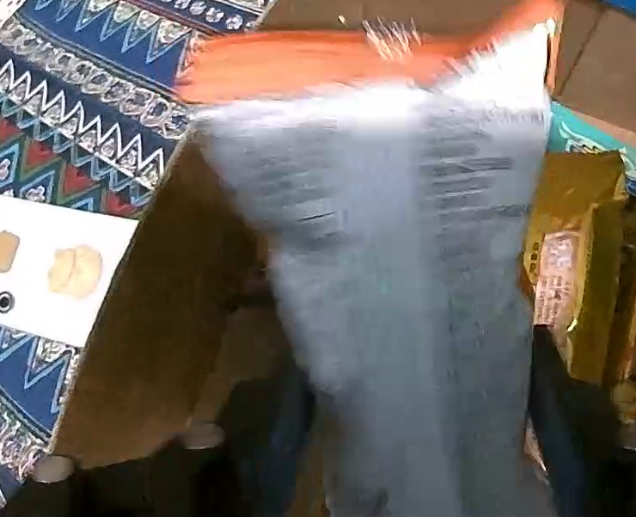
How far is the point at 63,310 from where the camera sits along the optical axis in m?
0.26

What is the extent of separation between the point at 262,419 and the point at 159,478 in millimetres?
22

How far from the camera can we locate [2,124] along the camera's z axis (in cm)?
29.7

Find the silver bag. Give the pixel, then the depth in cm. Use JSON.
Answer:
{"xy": [404, 306], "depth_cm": 9.0}

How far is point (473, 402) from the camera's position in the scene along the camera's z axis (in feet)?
0.30

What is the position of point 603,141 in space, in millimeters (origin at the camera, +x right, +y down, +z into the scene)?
(154, -62, 250)

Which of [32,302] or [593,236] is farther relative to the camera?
[32,302]

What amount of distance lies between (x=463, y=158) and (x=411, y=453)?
0.06m

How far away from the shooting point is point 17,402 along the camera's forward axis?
9.55 inches

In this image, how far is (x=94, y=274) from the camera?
0.879ft

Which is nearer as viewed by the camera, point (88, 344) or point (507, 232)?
point (507, 232)

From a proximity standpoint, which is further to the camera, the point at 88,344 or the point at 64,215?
the point at 64,215

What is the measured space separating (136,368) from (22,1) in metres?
0.32

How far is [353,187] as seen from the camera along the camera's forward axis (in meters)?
0.09

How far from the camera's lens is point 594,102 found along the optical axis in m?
0.26

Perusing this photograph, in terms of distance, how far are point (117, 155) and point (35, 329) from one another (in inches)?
4.34

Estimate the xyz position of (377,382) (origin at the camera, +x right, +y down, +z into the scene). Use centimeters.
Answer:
(1.0, 2.3, 9.4)

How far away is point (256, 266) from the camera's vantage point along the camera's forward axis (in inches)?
9.87
